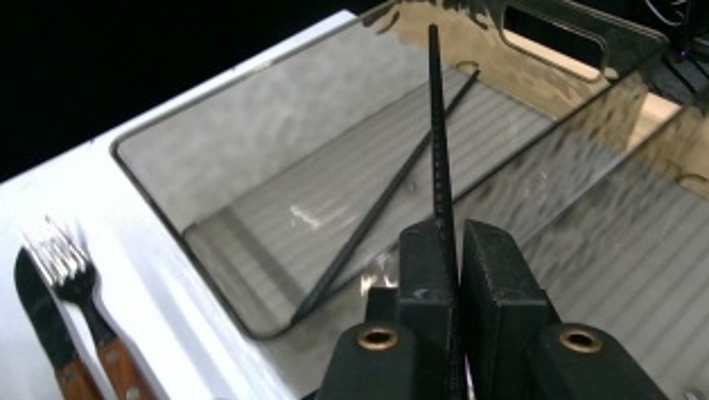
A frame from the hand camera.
Which of the surface at x=50, y=170 and the surface at x=450, y=378 is at the front, depth-wise?
=> the surface at x=450, y=378
how far apart the surface at x=174, y=312 and the surface at x=281, y=73
Report lengths in centimeters. Roughly is fine.
=> 15 centimetres
Is the surface at x=608, y=213 further away from the camera than the surface at x=281, y=73? (Y/N)
=> N
Okay, how far behind the surface at x=269, y=389 does the surface at x=174, y=312 sit (centimeters)? Roughly is fine.
=> 4 centimetres
